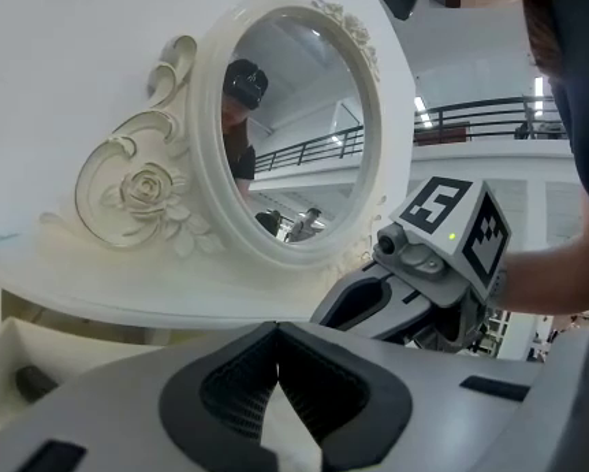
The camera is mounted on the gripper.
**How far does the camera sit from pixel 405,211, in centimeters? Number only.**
17.8

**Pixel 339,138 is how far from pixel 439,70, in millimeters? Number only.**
4428

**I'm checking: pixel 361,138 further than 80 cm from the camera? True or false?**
false

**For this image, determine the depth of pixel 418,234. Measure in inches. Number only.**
5.8

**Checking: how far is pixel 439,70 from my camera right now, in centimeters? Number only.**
277.8

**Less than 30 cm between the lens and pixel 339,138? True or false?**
false

